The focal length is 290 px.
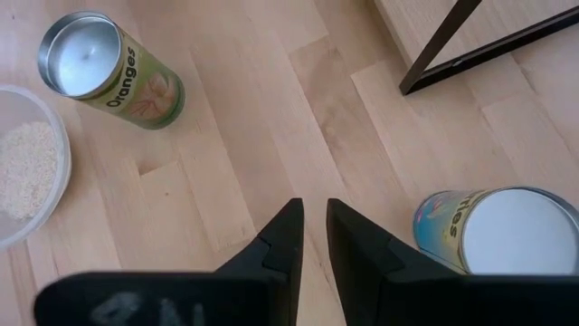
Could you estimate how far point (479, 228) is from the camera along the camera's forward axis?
0.541 feet

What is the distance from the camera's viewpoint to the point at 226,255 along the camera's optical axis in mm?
276

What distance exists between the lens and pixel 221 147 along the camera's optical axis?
0.292 metres

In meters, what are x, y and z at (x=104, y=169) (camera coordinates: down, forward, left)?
(0.006, 0.305, 0.195)

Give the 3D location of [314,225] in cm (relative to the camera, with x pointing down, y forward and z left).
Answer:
(5.6, 27.0, -2.2)

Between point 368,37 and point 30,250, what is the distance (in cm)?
41.1

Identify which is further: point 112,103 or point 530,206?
point 112,103

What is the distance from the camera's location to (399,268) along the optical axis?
0.058 m

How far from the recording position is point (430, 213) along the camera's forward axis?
22.8 centimetres

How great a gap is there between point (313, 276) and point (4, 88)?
0.344 m

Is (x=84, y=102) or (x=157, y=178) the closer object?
(x=84, y=102)

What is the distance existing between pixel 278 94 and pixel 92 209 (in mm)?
225

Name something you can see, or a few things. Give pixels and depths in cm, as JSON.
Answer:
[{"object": "blue can", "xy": [494, 230], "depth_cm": 16.4}]

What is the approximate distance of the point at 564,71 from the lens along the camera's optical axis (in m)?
0.260

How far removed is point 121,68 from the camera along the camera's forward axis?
0.213 meters

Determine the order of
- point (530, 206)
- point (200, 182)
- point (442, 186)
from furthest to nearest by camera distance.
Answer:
point (200, 182) → point (442, 186) → point (530, 206)

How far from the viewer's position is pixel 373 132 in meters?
0.275
